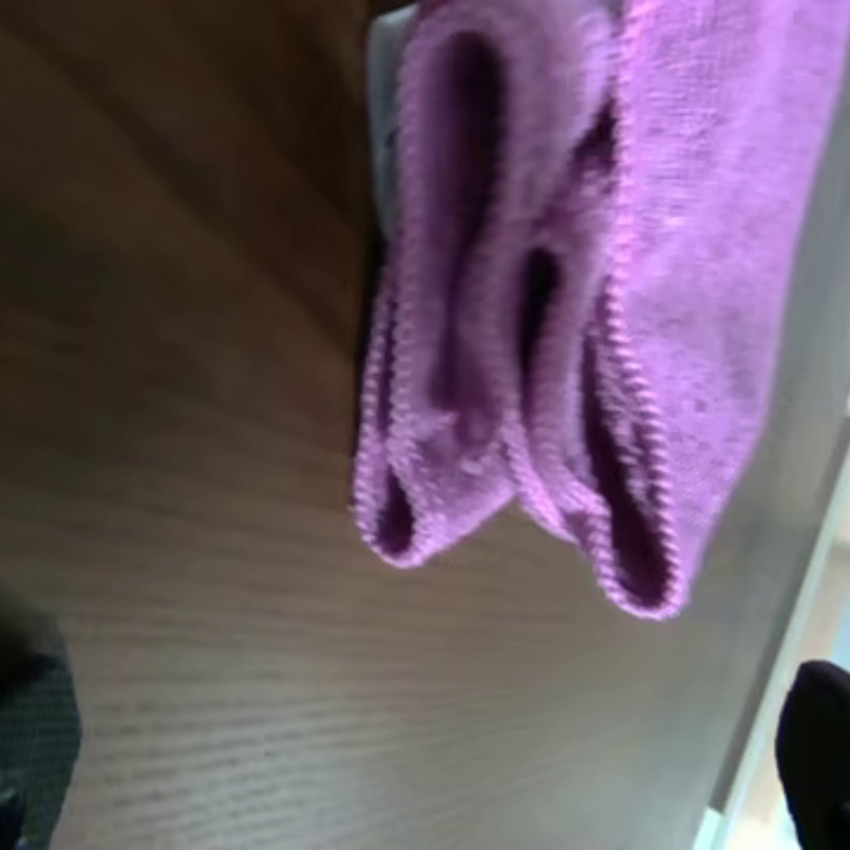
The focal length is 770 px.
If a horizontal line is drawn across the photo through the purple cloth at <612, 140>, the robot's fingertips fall below it.
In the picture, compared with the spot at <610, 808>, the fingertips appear higher.
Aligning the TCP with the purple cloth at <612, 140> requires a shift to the right.
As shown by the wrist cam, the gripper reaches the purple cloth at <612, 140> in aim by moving up.
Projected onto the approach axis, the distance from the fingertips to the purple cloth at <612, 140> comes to 5 cm.
